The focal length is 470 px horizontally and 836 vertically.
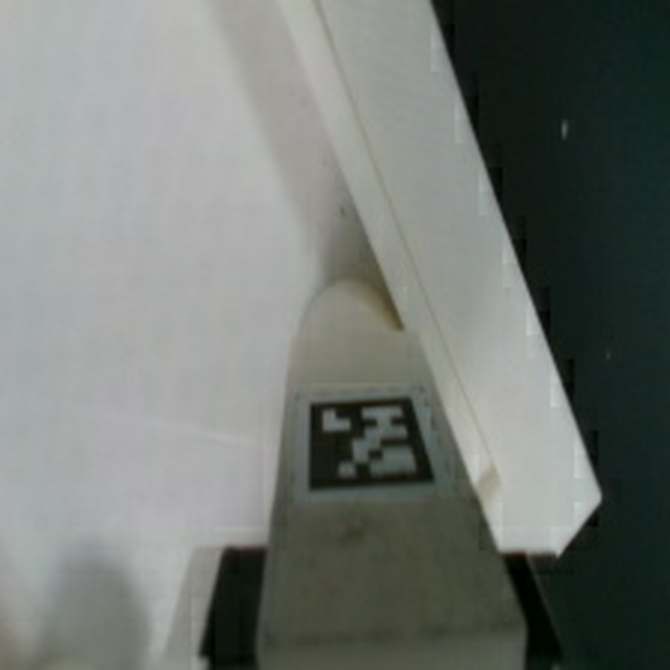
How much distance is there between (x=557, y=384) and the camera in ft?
0.394

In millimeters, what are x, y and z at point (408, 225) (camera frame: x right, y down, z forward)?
(16, -14, 112)

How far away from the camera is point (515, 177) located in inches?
5.48

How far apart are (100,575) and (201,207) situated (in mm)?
75

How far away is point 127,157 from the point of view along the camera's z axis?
0.431 ft

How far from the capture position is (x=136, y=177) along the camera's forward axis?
132 millimetres

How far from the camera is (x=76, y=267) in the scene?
135 millimetres

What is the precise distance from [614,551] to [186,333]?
5.72 inches

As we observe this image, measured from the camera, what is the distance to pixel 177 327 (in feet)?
0.456

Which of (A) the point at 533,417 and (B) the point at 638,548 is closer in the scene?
(A) the point at 533,417

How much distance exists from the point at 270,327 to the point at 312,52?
0.168 ft

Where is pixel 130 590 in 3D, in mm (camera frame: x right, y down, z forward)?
(-67, 47, 151)

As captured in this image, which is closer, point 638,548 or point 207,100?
point 207,100

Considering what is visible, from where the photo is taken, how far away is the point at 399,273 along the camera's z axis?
0.373 ft

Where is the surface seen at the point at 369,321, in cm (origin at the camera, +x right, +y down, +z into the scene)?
(0.8, -0.1, 12.5)

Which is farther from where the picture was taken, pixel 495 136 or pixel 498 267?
pixel 495 136

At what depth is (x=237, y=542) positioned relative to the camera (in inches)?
5.91

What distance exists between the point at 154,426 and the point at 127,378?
1.1 cm

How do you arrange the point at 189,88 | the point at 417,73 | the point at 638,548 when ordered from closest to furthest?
the point at 417,73, the point at 189,88, the point at 638,548

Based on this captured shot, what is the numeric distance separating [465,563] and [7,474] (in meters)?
0.144

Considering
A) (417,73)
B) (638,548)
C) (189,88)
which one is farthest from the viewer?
(638,548)

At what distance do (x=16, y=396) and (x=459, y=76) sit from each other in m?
0.139

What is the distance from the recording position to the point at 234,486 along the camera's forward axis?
0.483ft
